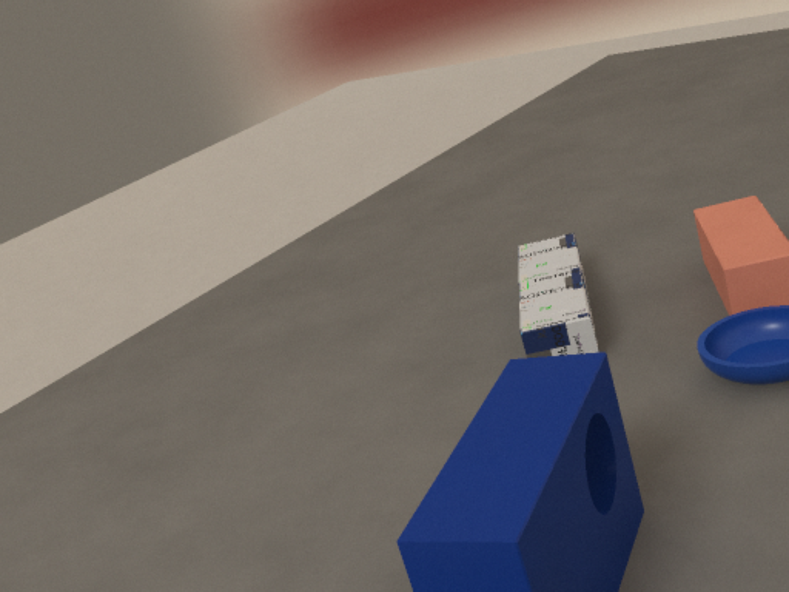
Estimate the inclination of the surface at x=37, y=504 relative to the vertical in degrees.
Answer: About 90 degrees
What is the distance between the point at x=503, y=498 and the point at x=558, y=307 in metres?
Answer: About 0.211 m
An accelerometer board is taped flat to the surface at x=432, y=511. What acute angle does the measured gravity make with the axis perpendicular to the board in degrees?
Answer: About 0 degrees
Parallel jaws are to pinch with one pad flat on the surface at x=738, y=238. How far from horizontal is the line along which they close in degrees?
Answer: About 90 degrees
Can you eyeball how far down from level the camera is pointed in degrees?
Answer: About 19 degrees
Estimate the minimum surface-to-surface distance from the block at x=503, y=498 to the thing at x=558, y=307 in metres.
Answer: About 0.108 m
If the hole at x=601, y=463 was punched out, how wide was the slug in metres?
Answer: About 0.030 m
